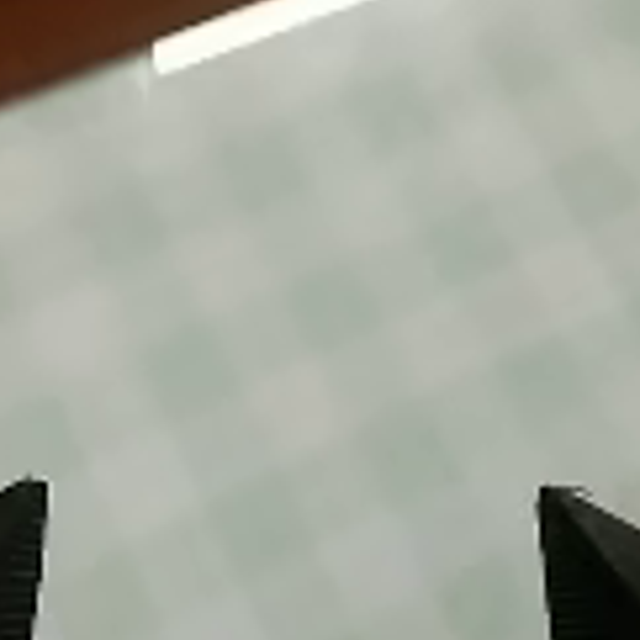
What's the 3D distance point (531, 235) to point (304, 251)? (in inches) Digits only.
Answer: 4.6
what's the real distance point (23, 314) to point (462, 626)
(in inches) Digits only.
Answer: 9.7
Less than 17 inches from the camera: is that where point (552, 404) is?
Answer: no
